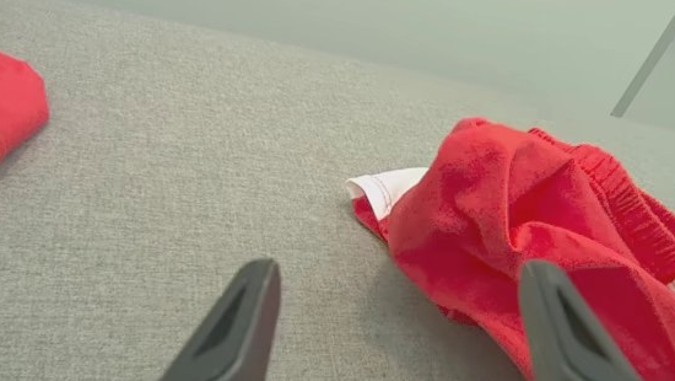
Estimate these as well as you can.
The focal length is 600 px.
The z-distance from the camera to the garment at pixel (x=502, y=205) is 8.8 inches.
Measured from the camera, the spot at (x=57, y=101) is 12.3 inches away.
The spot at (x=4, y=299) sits 8.5 inches from the camera.
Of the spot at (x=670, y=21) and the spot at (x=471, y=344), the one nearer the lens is the spot at (x=471, y=344).
